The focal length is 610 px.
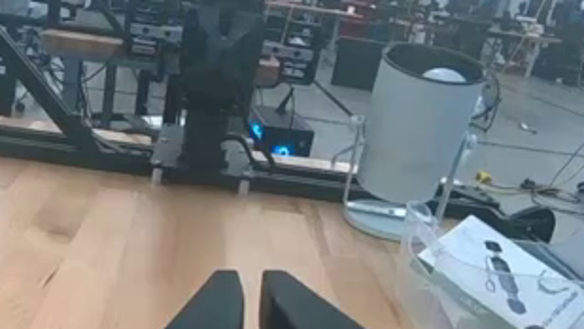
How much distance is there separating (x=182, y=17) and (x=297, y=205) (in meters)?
0.258

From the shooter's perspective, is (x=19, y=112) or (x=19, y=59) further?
(x=19, y=112)

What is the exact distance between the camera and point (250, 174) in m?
0.752

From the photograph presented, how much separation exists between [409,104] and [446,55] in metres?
0.076

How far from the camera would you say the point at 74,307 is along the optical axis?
1.410ft

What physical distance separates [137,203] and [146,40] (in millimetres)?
172

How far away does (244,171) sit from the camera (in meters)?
0.757

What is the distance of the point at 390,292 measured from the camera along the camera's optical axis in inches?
22.47

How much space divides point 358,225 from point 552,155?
409.3cm

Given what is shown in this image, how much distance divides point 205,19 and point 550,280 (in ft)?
1.317

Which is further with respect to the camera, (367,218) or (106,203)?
(367,218)

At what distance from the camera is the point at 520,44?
4.795 m

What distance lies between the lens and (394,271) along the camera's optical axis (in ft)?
2.017

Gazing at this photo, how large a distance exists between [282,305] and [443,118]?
57.9cm

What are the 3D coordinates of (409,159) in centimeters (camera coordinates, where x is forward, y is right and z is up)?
(68.0, 12.0, 0.4)

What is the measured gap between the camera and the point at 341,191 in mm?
776

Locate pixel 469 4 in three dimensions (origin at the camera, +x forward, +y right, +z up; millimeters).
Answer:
(4724, 1227, 1123)

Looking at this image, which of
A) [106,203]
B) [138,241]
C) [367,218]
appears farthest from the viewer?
[367,218]

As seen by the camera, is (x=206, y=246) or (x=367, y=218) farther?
(x=367, y=218)

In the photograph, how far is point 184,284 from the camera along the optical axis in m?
0.499

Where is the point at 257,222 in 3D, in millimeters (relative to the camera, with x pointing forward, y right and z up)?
(670, -39, -63)

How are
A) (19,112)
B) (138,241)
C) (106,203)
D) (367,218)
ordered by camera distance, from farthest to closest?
1. (19,112)
2. (367,218)
3. (106,203)
4. (138,241)

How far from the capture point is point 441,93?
635 mm
